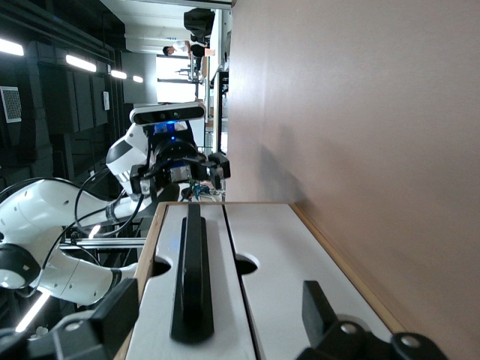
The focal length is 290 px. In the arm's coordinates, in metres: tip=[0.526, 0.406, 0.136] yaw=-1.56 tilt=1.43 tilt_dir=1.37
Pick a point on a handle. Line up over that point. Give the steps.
Handle: at (187, 277)
Where the gripper would land: (434, 274)
Offset right in the image ≈ -0.063 m
Offset up in the image ≈ -0.008 m
Image right, in the arm's axes = (cos(yaw), sin(yaw)) = (cos(-1.56), sin(-1.56)) = (0.011, -1.000)
Image up, in the arm's axes = (-sin(yaw), cos(yaw)) = (1.000, 0.011)
Move = offset right * image right + offset up * image up = -0.063 * (0.011, -1.000) + (-0.008) * (1.000, 0.011) = (-0.009, 0.063) m
New position = tip + move = (0.526, 0.406) + (-0.009, 0.063) = (0.517, 0.469) m
Distance to move = sqrt((-0.009)^2 + 0.063^2) = 0.064 m
Lined up already (within 0.02 m)? 0.064 >= 0.02, so no
